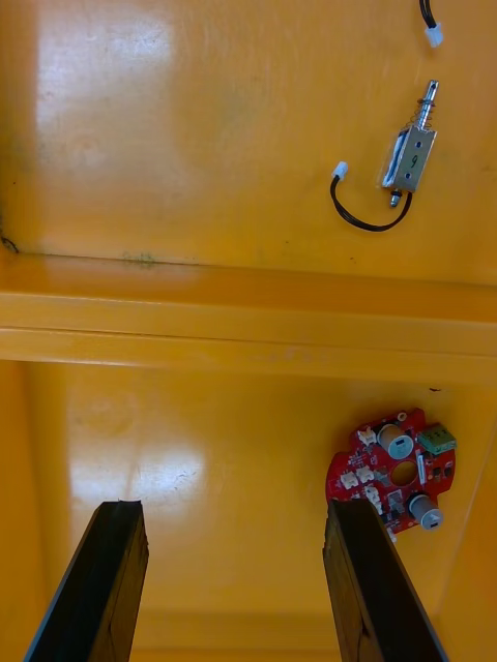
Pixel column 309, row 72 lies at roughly 7.9in from the camera.
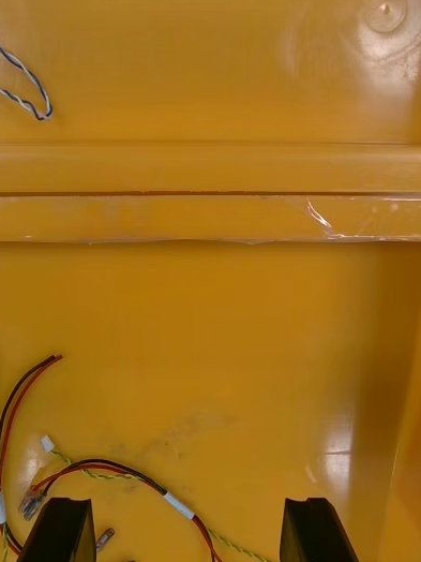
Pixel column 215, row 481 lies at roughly 9.9in from the camera.
